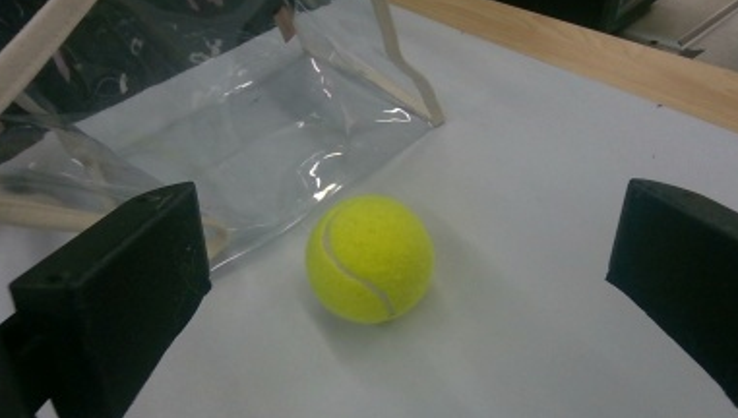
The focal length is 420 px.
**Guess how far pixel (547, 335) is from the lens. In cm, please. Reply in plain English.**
Judging by eye, pixel (547, 335) is 21.1 centimetres from the camera.

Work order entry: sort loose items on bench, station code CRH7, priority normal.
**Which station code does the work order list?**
The work order lists station code CRH7.

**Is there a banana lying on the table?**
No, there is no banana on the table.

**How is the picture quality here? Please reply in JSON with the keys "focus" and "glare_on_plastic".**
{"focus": "slightly soft", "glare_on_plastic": true}

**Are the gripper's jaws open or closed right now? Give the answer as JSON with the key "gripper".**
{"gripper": "open"}

